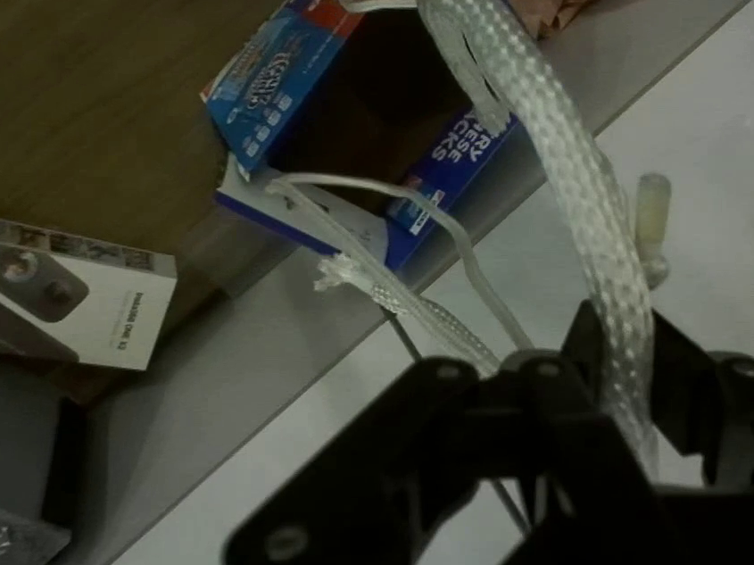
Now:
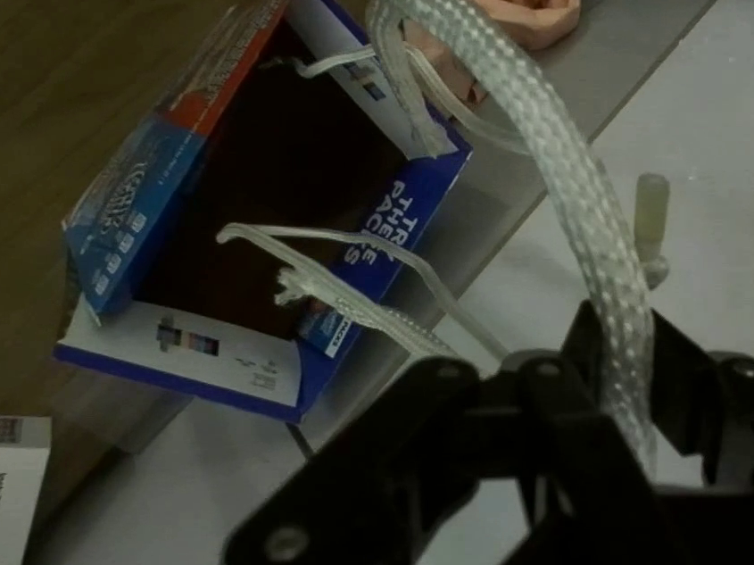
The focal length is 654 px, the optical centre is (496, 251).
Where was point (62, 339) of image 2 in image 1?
[219, 187]
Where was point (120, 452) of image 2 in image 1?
[225, 293]
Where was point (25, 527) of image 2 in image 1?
[153, 338]
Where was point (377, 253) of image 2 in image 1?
[462, 154]
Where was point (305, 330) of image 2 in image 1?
[393, 211]
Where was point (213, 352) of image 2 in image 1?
[324, 215]
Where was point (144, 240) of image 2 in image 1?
[289, 117]
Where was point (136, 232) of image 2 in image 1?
[283, 110]
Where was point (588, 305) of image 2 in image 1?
on the gripper
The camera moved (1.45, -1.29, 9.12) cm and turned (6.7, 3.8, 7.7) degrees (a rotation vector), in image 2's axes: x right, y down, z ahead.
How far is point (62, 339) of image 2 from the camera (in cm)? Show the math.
In image 1: (219, 187)
Lens distortion: small
Corrected for the turn = (219, 187) rotated by (-6.7, -3.8, -7.7) degrees = (166, 304)
Shift in x = 166 - 62 = 104 px
Pixels from centre = 166 - 496 = -330 px
Depth = (focal length * move right - pixels from centre * move ahead) / shift = (654 * 1.45 - (-330) * 9.12) / 104 = (948.3 - (-3009.6)) / 104 = 3957.9 / 104 = 38.1 cm
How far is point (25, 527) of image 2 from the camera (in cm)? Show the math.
In image 1: (153, 338)
Lens distortion: small
Corrected for the turn = (153, 338) rotated by (-6.7, -3.8, -7.7) degrees = (106, 474)
Shift in x = 106 - 25 = 81 px
Pixels from centre = 106 - 496 = -390 px
Depth = (focal length * move right - pixels from centre * move ahead) / shift = (654 * 1.45 - (-390) * 9.12) / 81 = (948.3 - (-3556.8)) / 81 = 4505.1 / 81 = 55.6 cm
